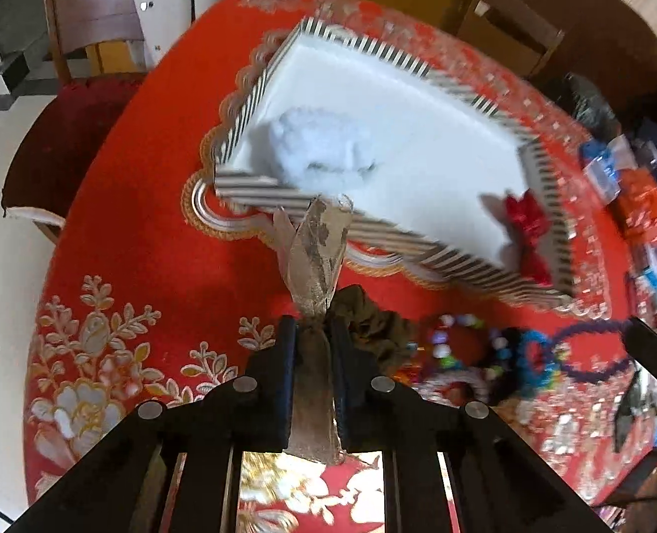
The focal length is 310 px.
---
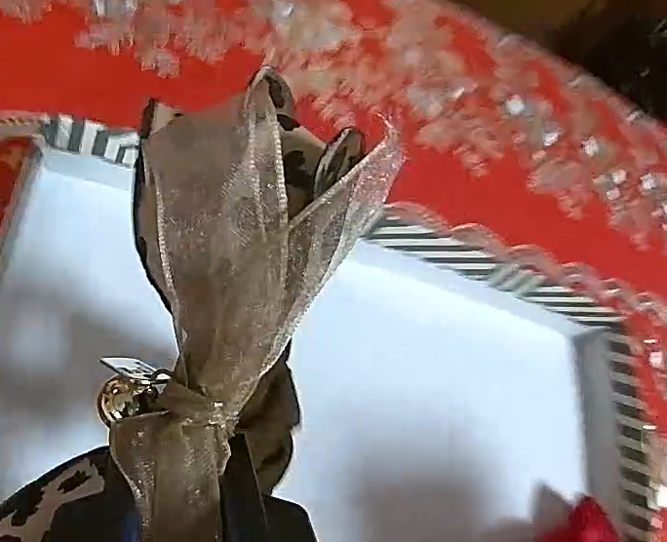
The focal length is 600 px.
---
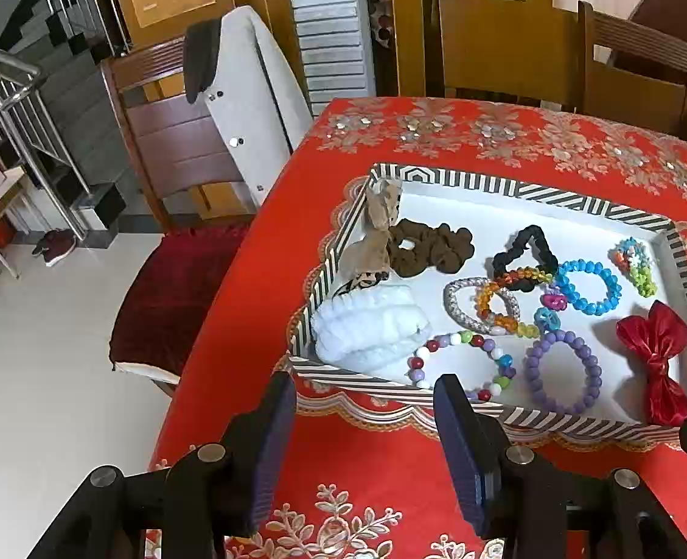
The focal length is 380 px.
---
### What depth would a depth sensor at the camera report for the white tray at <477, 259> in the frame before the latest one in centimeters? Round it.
28 centimeters

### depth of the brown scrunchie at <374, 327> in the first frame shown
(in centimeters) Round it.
17 centimeters

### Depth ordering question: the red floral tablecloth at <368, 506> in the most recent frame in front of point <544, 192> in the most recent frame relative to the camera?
Yes

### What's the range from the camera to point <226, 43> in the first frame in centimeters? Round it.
25 centimeters

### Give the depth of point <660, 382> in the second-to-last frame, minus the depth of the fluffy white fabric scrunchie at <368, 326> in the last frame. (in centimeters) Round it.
16 centimeters

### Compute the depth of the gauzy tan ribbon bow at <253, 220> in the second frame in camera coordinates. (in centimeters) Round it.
12 centimeters

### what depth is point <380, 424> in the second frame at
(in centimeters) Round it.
25 centimeters

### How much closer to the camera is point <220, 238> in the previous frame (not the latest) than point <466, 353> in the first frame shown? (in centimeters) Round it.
10 centimeters

